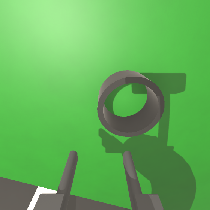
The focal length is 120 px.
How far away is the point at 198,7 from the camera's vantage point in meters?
0.16

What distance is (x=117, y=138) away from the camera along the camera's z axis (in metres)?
0.25

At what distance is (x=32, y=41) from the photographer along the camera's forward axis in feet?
0.58

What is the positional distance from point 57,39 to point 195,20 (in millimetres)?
192

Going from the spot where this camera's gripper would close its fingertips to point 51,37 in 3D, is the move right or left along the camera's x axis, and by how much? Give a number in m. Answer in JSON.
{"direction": "left", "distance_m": 0.070}

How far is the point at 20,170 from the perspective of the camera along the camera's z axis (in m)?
0.29

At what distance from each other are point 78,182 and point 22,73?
27.0 centimetres

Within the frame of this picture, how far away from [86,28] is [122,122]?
5.99 inches

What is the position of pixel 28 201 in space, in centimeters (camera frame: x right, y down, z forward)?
(-27.4, 34.4, 44.6)

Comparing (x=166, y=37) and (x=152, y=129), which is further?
(x=152, y=129)

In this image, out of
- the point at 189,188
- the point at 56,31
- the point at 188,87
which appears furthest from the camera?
the point at 189,188

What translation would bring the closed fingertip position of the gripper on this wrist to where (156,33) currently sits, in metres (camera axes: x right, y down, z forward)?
(0.077, -0.162, 0.024)

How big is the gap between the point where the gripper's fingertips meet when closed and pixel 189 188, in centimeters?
32.1

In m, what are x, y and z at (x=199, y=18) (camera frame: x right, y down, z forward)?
(0.128, -0.117, 0.169)

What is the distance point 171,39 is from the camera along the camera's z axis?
0.18 metres

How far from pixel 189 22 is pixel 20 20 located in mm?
229

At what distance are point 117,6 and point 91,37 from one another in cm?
5.0

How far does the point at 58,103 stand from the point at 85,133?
7.7cm

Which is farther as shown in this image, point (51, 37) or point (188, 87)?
point (188, 87)

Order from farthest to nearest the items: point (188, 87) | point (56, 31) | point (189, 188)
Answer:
point (189, 188) → point (188, 87) → point (56, 31)

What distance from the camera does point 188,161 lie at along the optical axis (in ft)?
0.92

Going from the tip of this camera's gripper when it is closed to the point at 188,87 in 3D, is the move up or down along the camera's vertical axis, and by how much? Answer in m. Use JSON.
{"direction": "up", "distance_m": 0.091}

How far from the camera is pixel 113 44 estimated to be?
180 millimetres

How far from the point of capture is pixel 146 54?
0.19 m

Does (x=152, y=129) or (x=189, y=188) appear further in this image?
(x=189, y=188)

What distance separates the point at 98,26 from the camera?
6.74 inches

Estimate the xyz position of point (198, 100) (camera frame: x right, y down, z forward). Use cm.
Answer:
(16.4, -0.8, 21.9)
